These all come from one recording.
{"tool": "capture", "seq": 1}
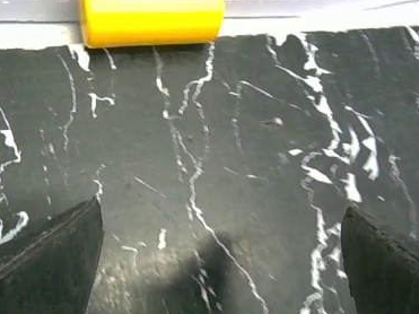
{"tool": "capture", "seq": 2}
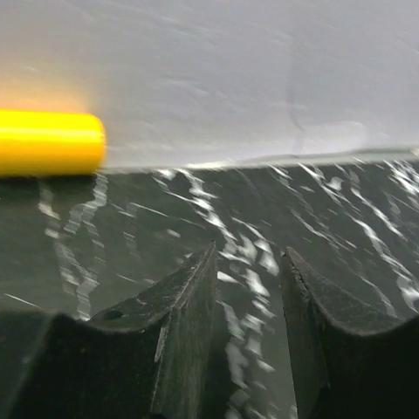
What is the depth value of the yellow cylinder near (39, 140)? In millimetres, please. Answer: Estimated at 150 mm.
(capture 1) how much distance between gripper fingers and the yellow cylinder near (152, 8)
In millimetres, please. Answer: Approximately 92 mm.
